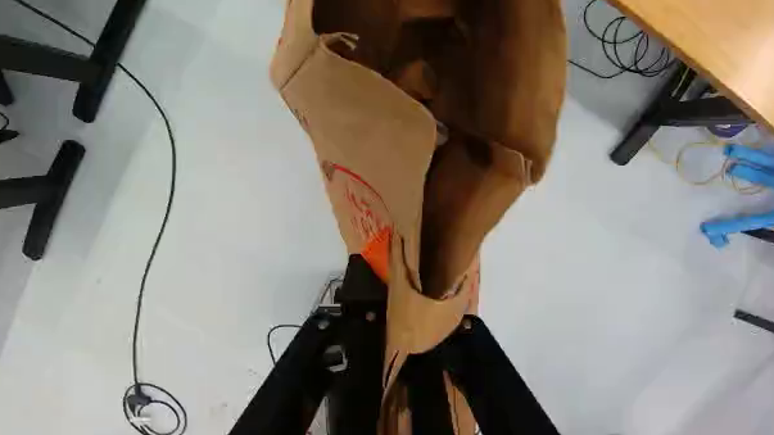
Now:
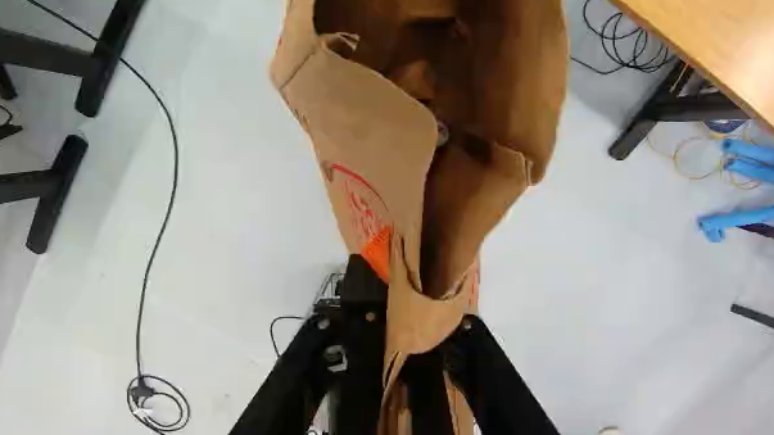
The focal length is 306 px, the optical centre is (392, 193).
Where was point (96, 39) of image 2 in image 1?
[94, 44]
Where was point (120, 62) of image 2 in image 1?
[117, 67]
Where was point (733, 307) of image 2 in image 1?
[736, 313]
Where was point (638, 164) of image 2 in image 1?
[640, 169]
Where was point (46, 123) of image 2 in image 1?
[43, 129]
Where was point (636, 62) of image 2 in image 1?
[637, 66]
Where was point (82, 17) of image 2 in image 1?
[80, 22]
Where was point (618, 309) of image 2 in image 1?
[620, 316]
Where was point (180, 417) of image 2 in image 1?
[177, 426]
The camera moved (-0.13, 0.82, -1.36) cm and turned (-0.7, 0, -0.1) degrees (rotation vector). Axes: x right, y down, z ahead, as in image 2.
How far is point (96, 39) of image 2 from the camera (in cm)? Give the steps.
Same point in image 1: (94, 44)
Lens distortion: too large to triangulate
Depth by eye ≈ 122.3 cm
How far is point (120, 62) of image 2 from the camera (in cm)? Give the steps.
Same point in image 1: (117, 67)
Lens distortion: small
Corrected for the turn = (117, 67) rotated by (0.7, 0, 0.1) degrees = (116, 62)
Disparity in x = 116 - 120 = -4 px, too small to triangulate
Depth by eye ≈ 124.8 cm
